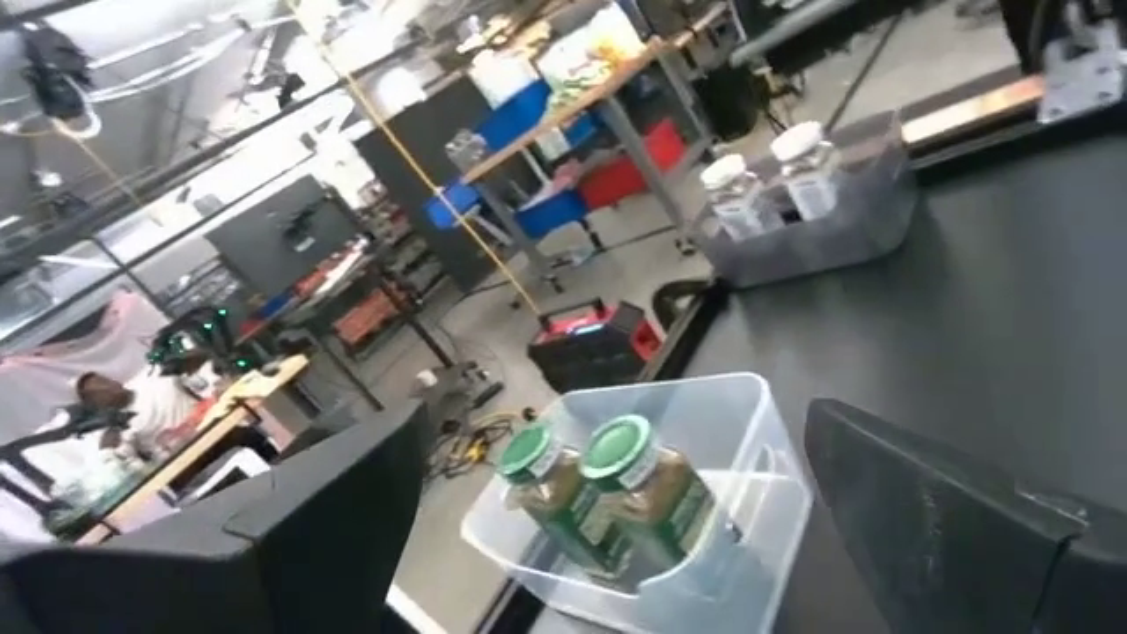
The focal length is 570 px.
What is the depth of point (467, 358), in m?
4.145
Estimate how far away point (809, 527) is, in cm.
32.6
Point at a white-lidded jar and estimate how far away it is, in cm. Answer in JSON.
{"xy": [807, 155], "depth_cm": 52.9}
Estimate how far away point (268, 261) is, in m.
3.001
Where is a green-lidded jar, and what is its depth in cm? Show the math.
Pixel: (553, 493)
Endpoints: (507, 447), (628, 552)
Apparent size = √((628 − 507)² + (552 − 447)²) = 160 px
Actual size ≈ 10.7 cm
Depth = focal length × actual size / apparent size = 570 × 10.7 / 160 = 38.1 cm
